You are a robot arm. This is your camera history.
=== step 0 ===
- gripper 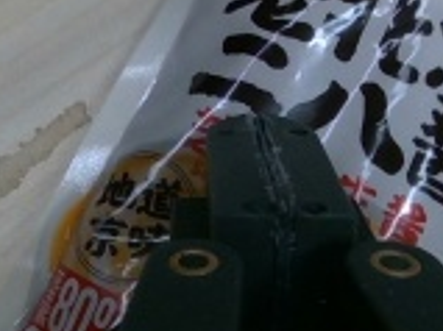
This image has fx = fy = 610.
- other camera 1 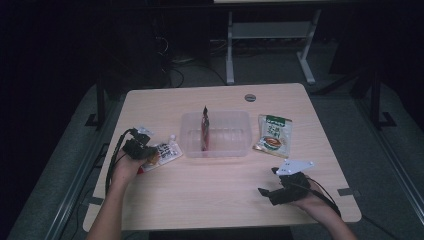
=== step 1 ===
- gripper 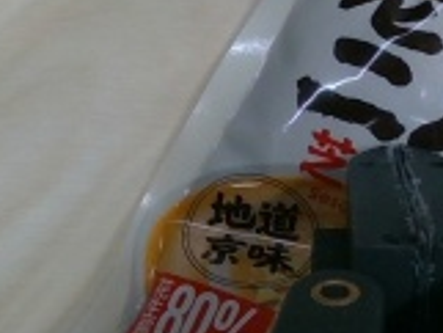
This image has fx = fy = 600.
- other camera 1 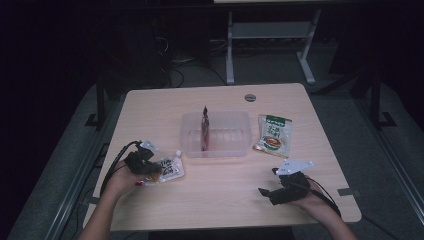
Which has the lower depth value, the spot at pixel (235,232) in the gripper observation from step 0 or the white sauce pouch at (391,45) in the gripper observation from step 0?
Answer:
The spot at pixel (235,232) in the gripper observation from step 0.
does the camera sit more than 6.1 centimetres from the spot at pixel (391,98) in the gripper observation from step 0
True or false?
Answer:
True.
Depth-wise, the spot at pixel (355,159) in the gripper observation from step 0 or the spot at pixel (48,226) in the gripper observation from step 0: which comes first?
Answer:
The spot at pixel (355,159) in the gripper observation from step 0.
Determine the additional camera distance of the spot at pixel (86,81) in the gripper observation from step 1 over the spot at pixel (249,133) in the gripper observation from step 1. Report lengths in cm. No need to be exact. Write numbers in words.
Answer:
Three centimetres.
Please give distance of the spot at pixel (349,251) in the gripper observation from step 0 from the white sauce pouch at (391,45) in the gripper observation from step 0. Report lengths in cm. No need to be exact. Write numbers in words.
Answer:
Six centimetres.
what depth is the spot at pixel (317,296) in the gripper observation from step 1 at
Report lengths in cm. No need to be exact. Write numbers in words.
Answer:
Seven centimetres.
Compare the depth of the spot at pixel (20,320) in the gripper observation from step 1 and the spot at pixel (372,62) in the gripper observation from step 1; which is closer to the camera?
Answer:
The spot at pixel (372,62) in the gripper observation from step 1.
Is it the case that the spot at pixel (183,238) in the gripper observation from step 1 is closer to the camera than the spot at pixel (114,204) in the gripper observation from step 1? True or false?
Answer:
True.
